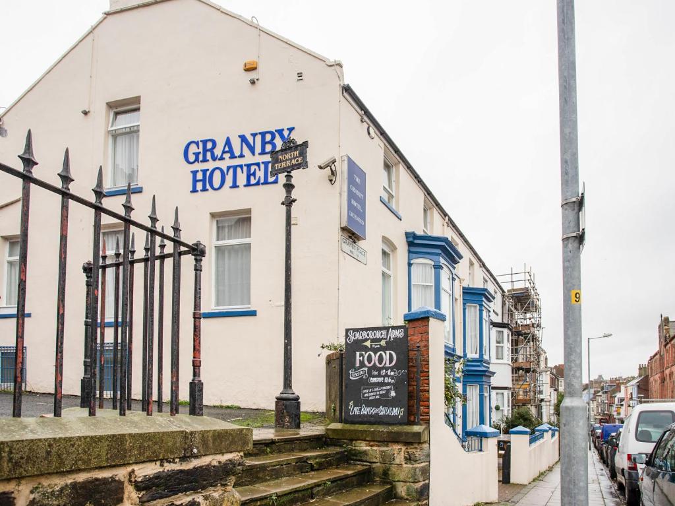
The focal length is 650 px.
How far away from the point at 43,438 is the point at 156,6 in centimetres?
1445

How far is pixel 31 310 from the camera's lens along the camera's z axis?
49.4ft

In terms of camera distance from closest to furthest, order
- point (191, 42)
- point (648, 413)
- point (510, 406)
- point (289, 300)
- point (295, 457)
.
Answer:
point (295, 457) → point (289, 300) → point (648, 413) → point (191, 42) → point (510, 406)

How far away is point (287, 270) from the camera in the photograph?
381 inches

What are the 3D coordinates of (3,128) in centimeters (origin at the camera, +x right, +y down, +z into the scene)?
(-848, -316, 1639)

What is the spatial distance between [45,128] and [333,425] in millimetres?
11547

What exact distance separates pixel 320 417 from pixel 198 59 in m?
8.50

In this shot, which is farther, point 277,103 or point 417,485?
point 277,103

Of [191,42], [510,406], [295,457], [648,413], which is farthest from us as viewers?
[510,406]

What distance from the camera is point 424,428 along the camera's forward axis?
8.41 metres

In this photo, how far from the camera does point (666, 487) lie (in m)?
7.02

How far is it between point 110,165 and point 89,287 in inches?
434

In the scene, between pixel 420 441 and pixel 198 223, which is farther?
pixel 198 223

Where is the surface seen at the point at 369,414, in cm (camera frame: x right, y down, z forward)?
(44, 221, 882)

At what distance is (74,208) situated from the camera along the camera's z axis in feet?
49.0

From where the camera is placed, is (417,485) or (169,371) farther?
(169,371)

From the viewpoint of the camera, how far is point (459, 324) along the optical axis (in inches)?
1020

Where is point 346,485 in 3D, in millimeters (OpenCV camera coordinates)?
(106, 2780, 7711)

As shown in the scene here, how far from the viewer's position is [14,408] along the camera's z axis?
3.41m

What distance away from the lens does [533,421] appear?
3697cm

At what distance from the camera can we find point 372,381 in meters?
8.88

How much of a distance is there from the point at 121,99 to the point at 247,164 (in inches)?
157

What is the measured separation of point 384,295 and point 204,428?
1281 centimetres
